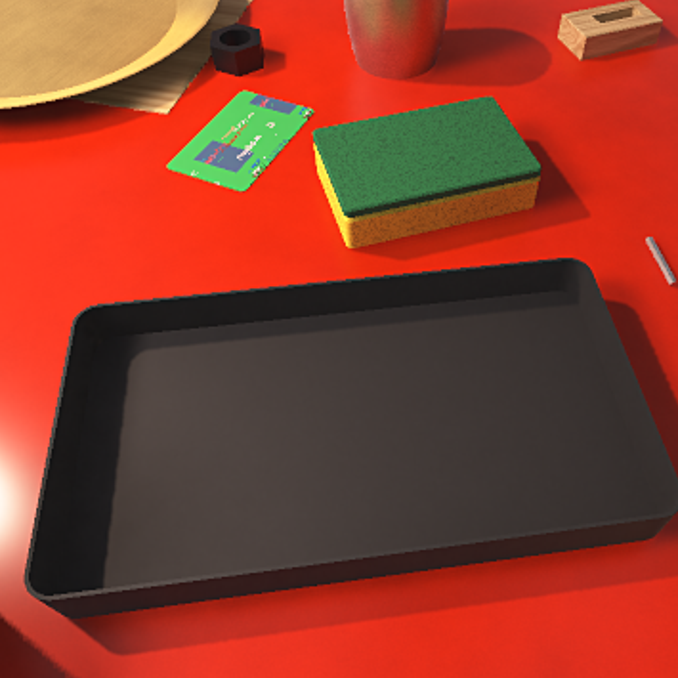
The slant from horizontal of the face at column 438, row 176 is 0°.
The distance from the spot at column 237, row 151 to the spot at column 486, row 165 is 15.2 centimetres.
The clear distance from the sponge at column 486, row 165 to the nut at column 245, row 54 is 11.3 centimetres.
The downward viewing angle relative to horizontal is 52°.
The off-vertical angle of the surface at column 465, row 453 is 90°.
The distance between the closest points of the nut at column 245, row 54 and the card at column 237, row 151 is 1.8 centimetres.
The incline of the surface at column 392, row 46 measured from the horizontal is 83°.
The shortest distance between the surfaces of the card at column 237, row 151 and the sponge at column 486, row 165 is 2.9 centimetres.
